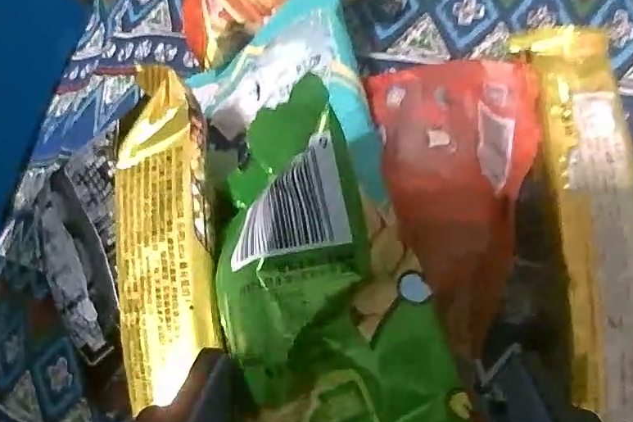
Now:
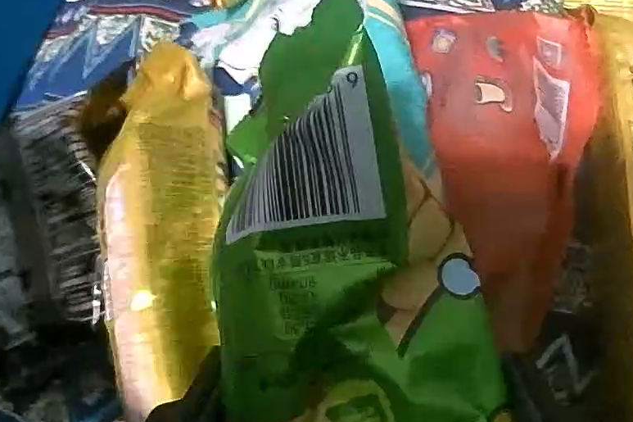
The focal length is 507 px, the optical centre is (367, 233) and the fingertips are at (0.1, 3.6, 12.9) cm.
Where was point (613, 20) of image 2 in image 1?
[550, 60]
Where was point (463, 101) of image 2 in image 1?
[413, 146]
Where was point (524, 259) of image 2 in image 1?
[468, 273]
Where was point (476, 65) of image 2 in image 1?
[424, 115]
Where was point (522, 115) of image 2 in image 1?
[465, 154]
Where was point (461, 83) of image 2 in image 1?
[411, 132]
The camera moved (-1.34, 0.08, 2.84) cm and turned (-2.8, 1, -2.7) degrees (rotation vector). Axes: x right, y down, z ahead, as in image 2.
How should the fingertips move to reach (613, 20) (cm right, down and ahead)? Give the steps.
Same point in image 1: (550, 60)
Lens distortion: too large to triangulate
Depth ≈ 14.6 cm
Right of the camera ≈ 8.3 cm
Down from the camera ≈ -7.2 cm
From the fingertips = (right, down, depth) - fingertips = (8.3, -7.2, 14.6) - (0.1, 3.6, 12.9) = (8.2, -10.8, 1.7) cm
Would closing now pinch that exact spot? no
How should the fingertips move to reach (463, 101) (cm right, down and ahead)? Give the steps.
Same point in image 1: (413, 146)
Lens distortion: small
Without the rotation = (413, 146) rotated by (2.8, -1, 2.7) degrees = (409, 123)
Shift in x = 409 - 463 = -54 px
Pixels from centre = 409 - 367 = 42 px
Depth = (focal length × move right - pixels from centre × move ahead) / shift = (507 × (-1.34) - 42 × 2.84) / (-54) = (-679.38 - 119.28) / (-54) = -798.66 / (-54) = 14.8 cm
Right of the camera ≈ 2.9 cm
Down from the camera ≈ -4.0 cm
From the fingertips = (right, down, depth) - fingertips = (2.9, -4.0, 14.8) - (0.1, 3.6, 12.9) = (2.8, -7.6, 1.9) cm
Would closing now pinch that exact spot? no
